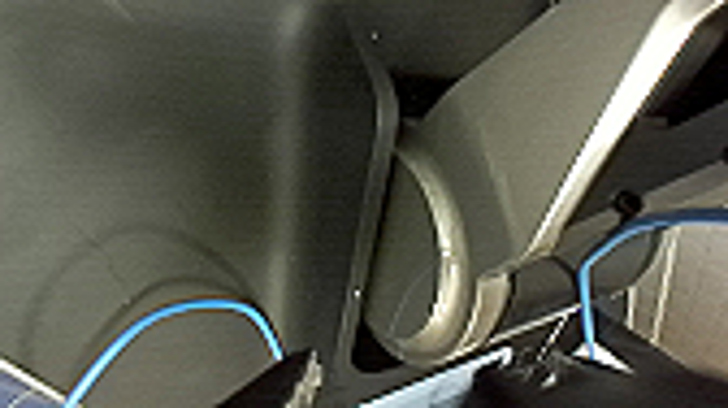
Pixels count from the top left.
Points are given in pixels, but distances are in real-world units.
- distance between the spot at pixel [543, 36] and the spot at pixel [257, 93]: 12.4 cm
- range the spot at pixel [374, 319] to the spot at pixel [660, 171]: 14.9 cm
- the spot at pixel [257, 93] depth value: 18.5 cm
